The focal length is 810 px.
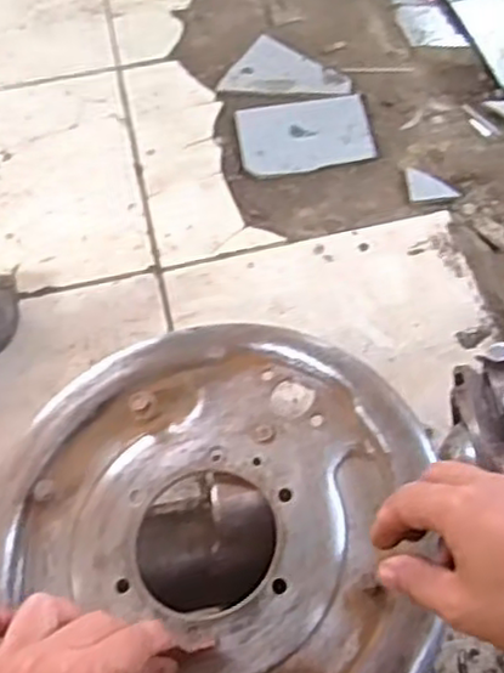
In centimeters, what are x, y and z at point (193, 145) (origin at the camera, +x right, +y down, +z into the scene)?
(-8.1, -27.5, 117.5)

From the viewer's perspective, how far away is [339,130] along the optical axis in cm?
115.6

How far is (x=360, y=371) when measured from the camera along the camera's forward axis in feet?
1.755

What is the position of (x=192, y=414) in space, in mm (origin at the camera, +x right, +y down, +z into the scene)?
(-40, 54, 563)

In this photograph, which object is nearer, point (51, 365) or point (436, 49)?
point (51, 365)

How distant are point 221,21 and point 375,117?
31.6 cm

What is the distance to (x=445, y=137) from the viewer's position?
3.807 feet

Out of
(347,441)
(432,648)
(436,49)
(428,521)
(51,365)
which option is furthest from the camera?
(436,49)

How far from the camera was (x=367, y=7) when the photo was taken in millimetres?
1323

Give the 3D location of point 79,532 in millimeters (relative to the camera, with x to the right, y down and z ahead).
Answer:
(-110, 127, 533)

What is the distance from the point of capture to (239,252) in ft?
3.533

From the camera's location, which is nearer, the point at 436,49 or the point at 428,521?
the point at 428,521

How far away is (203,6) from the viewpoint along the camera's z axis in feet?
4.363

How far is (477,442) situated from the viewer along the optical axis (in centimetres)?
51.6

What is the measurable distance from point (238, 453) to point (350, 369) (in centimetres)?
9.3

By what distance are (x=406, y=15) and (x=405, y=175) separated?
0.359 metres

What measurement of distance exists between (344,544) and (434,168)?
0.766 m

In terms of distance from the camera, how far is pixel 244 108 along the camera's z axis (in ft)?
3.940

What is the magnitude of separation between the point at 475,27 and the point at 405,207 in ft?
1.292

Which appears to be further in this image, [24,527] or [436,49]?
[436,49]

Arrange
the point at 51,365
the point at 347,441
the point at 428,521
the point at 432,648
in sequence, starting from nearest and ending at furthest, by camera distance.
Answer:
the point at 428,521
the point at 432,648
the point at 347,441
the point at 51,365

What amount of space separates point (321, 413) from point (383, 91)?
0.800m

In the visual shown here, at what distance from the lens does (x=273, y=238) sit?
42.61 inches
